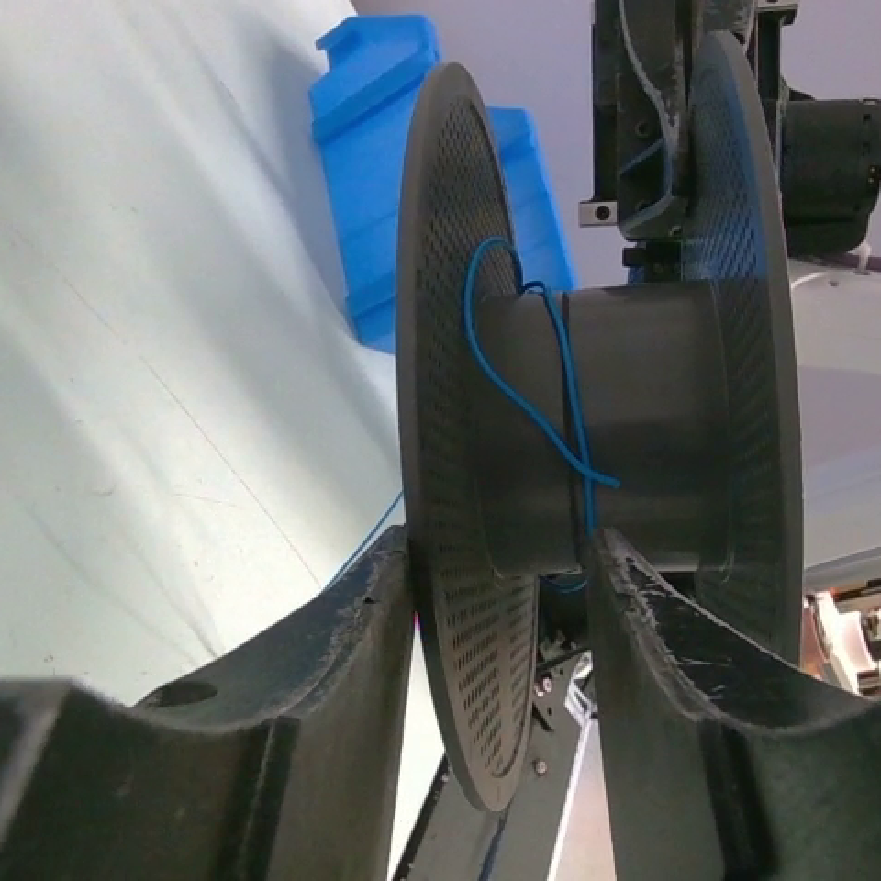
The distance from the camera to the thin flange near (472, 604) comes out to 6.6 in.
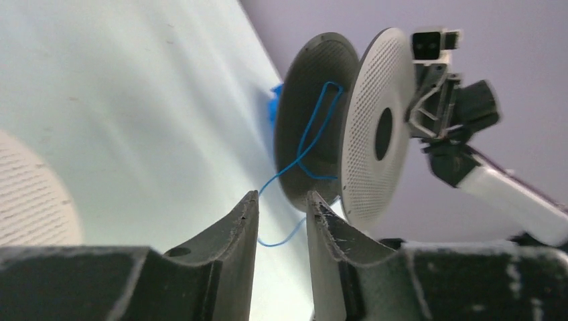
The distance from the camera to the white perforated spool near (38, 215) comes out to 7.4 in.
